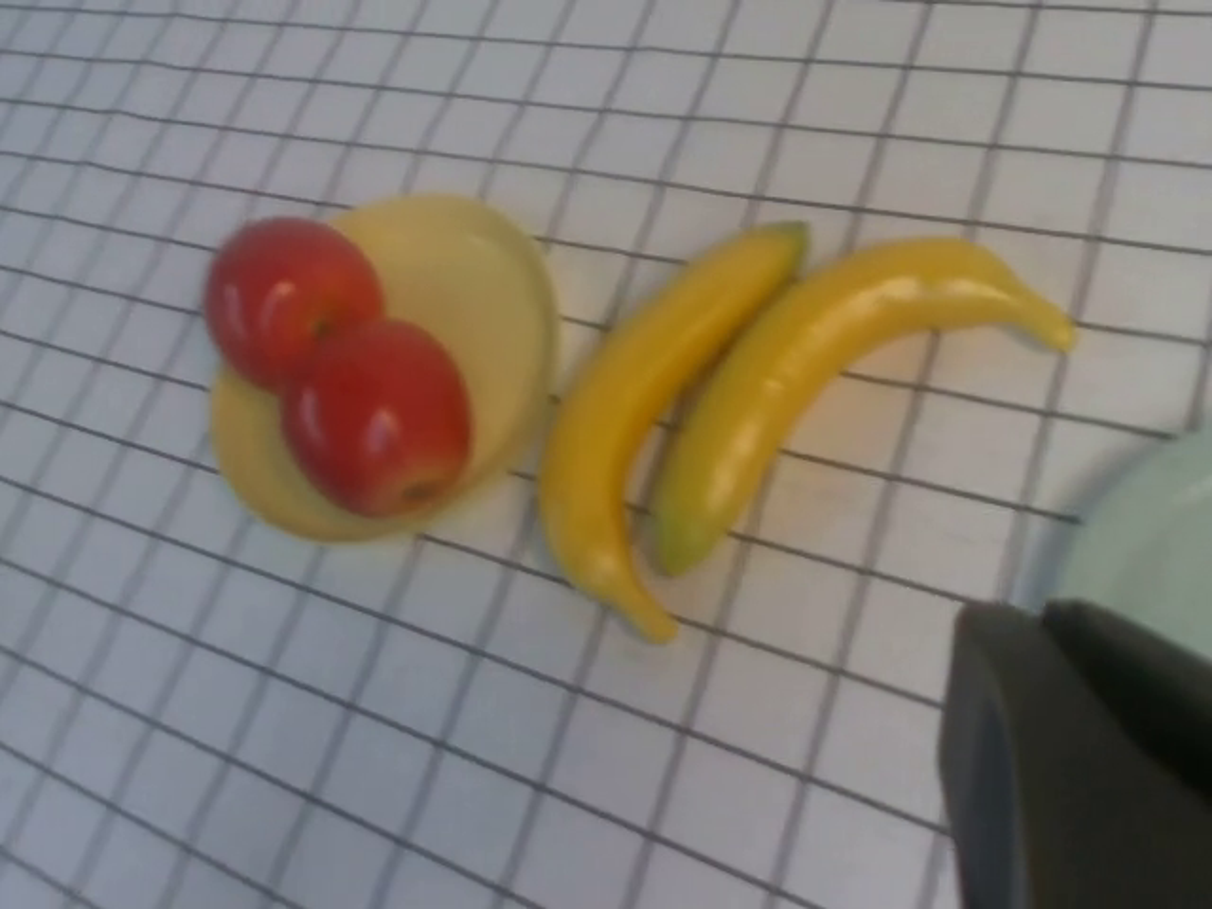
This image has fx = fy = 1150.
Prompt: Pushing the red apple near 375,411 over toward the banana near 646,360: right or left, camera view?
Response: Right.

Prompt: Starting above the banana near 646,360, does the gripper need to move left in the image to reach the red apple near 375,411?
Response: Yes.

